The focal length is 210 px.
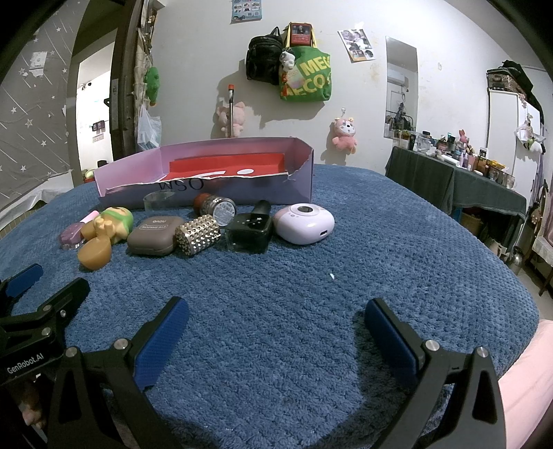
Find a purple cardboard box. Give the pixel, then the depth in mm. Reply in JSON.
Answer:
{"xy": [297, 188], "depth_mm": 236}

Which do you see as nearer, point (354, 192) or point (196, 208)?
point (196, 208)

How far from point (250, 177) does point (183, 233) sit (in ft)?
0.345

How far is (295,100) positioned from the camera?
109.9 centimetres

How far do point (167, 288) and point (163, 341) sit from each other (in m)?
0.056

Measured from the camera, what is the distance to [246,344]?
0.309 ft

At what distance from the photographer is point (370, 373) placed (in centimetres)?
7.7

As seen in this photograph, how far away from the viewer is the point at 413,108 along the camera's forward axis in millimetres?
1139

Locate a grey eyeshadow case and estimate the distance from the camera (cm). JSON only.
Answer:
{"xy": [151, 236], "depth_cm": 15.0}

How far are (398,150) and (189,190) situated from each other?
1.512 metres

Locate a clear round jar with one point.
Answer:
(158, 201)

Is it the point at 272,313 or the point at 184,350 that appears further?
the point at 272,313

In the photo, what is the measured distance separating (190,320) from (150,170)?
1.312 feet

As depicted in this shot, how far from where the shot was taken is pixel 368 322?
0.099 metres

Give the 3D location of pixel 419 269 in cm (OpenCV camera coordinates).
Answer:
(11.3, 2.4, 14.0)

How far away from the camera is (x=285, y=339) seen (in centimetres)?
9.7

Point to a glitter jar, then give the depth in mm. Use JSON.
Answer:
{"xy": [217, 207], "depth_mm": 188}

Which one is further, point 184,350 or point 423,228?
point 423,228

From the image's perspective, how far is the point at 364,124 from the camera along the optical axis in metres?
1.244

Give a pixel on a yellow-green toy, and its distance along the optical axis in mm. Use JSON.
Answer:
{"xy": [112, 222], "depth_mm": 157}

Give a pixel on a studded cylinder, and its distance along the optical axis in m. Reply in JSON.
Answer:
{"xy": [197, 234], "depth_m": 0.153}

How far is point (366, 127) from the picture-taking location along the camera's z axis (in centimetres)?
125.6

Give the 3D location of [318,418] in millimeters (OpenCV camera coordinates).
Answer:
(17, 72, 61)
